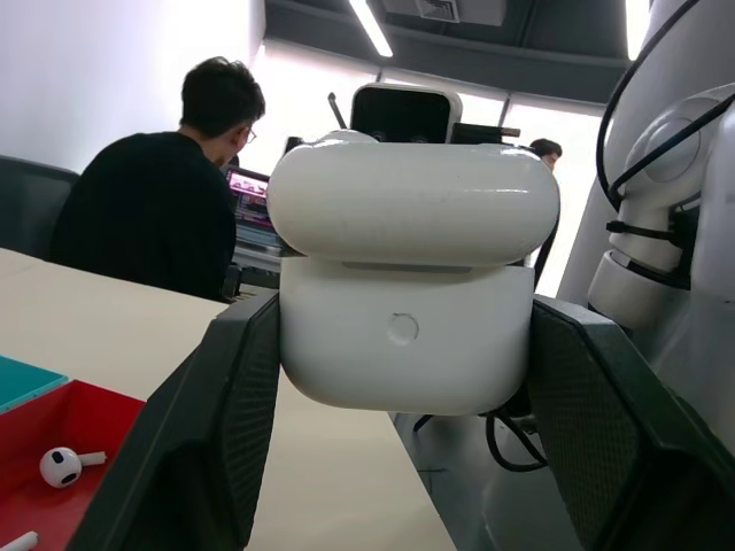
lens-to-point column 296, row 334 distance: 9.0 centimetres
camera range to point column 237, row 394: 6.6 centimetres
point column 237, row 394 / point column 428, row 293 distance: 4.0 centimetres
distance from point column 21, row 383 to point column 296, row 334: 27.2 centimetres
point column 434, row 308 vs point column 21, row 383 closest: Point column 434, row 308
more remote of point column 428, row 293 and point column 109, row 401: Point column 109, row 401
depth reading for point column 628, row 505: 6.1 centimetres
